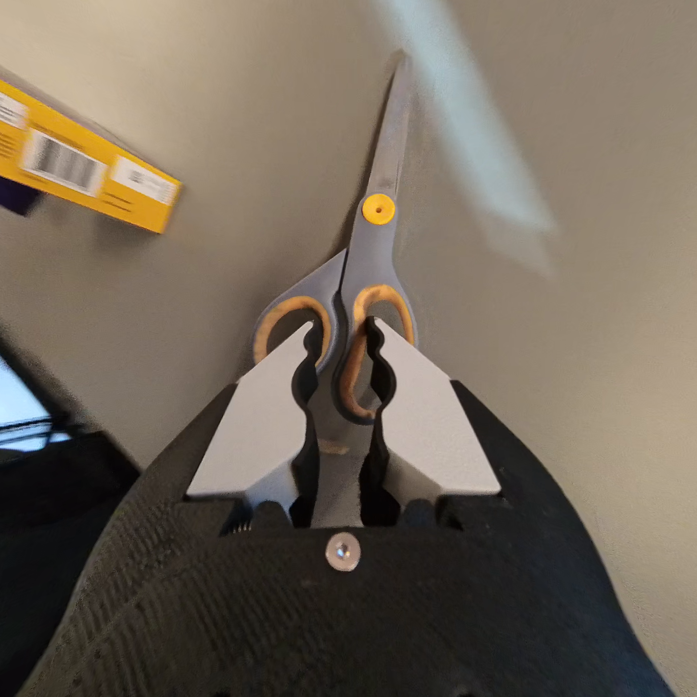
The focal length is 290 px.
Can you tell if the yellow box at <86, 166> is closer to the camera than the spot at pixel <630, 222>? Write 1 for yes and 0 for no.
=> 0
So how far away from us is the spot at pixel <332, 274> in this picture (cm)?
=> Roughly 15.8 centimetres.
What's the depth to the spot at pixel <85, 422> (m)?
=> Maybe 0.287 metres.
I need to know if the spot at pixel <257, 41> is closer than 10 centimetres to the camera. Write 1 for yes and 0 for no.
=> 0
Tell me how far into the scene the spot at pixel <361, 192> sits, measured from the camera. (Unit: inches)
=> Somewhere near 7.0 inches.
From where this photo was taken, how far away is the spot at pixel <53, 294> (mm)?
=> It's about 286 millimetres away.
